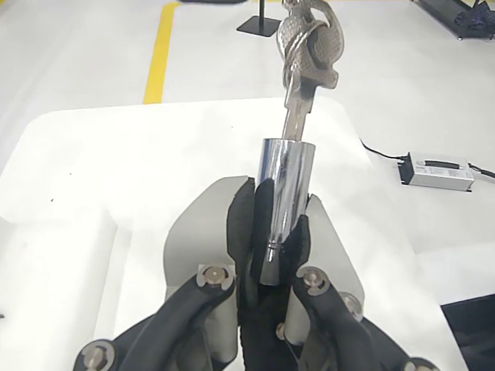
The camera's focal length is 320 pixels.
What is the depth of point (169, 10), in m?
2.537
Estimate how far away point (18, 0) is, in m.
2.799
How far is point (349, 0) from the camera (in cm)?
267.9
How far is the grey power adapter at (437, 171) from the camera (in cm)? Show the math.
Real span ≈ 29.3 cm
Opposite edges: (398, 167), (473, 176)
Span in pixels = √((473 − 398)² + (176 − 167)²) = 76 px
Depth = focal length × real span / span in pixels = 320 × 29.3 / 76 = 123.4 cm
